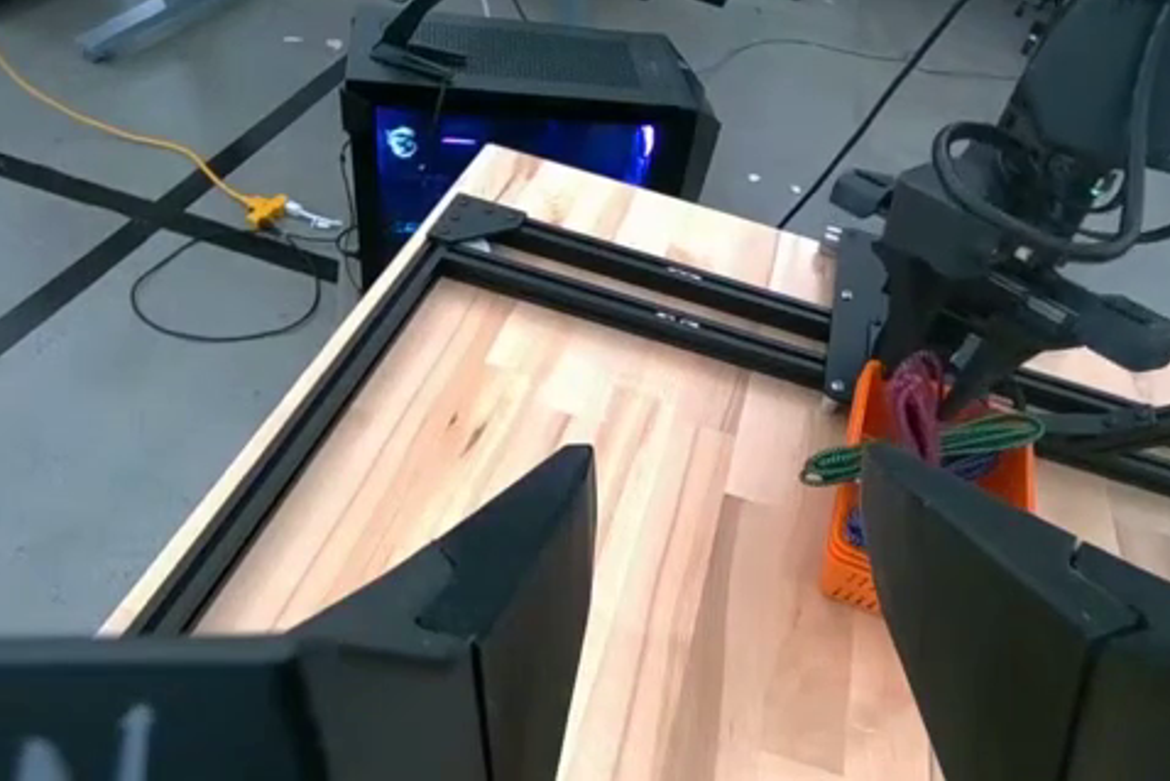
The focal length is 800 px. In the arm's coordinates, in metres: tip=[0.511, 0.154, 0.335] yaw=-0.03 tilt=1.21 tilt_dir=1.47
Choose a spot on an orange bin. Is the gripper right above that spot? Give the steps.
Orange bin: at (843, 574)
Spot straight below the gripper: below the image
Gap right in the image: about 0.142 m
Gap up in the image: about 0.186 m
Image right, in the arm's axes = (cos(yaw), sin(yaw)) = (cos(-0.03), sin(-0.03)) = (1.000, -0.030)
Image up, in the arm's axes = (-sin(yaw), cos(yaw)) = (0.030, 1.000)
Move = gap right * image right + gap up * image up = 0.142 * (1.000, -0.030) + 0.186 * (0.030, 1.000) = (0.148, 0.182) m
Goal = tip + move = (0.511, 0.154) + (0.148, 0.182) = (0.659, 0.336) m
Length of the move = sqrt(0.148^2 + 0.182^2) = 0.235 m
Lined up (within 0.02 m)? 0.235 >= 0.02, so no
